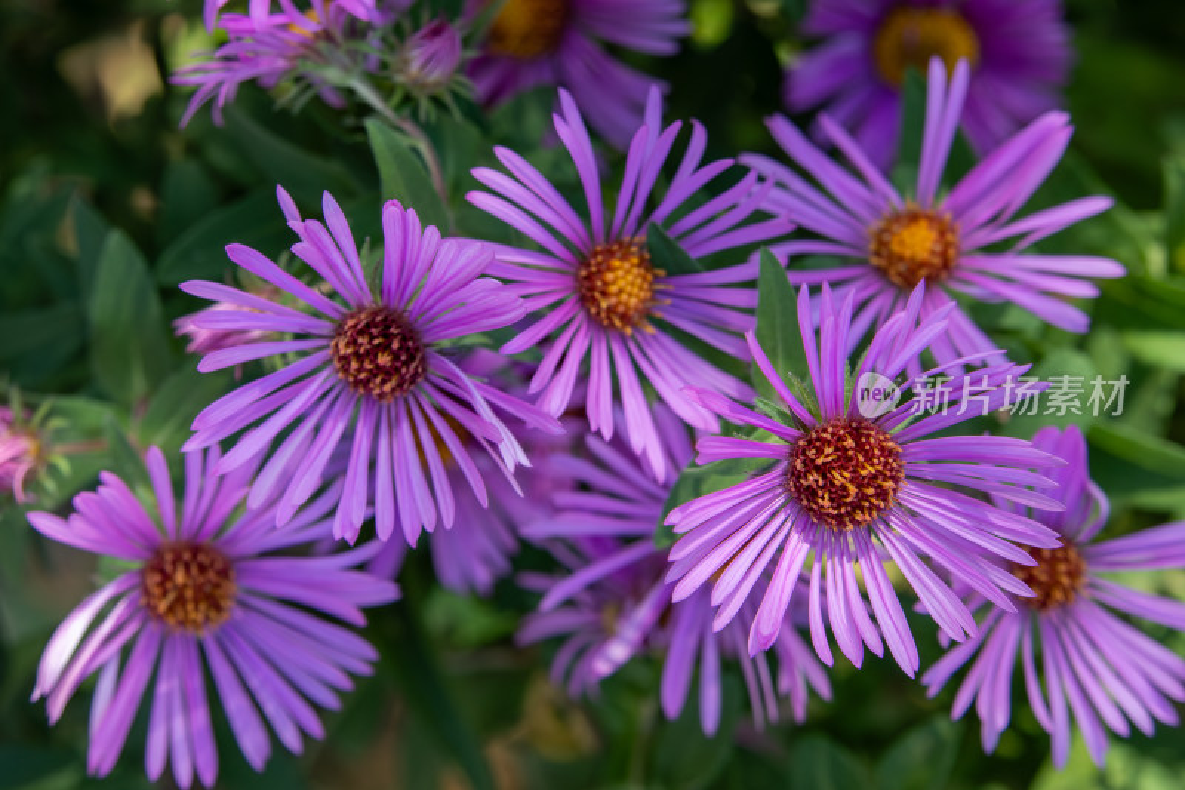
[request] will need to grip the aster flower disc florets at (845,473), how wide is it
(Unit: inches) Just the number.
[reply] 0.5
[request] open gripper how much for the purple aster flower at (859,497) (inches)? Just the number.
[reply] 1.6
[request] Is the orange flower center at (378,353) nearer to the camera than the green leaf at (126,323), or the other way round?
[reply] orange flower center
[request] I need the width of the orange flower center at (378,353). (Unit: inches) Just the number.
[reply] 0.4
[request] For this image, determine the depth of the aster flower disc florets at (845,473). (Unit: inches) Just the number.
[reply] 6.4
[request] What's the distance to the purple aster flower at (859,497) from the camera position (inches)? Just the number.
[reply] 6.5
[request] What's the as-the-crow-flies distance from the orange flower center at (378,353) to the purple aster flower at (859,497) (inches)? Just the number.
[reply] 2.1
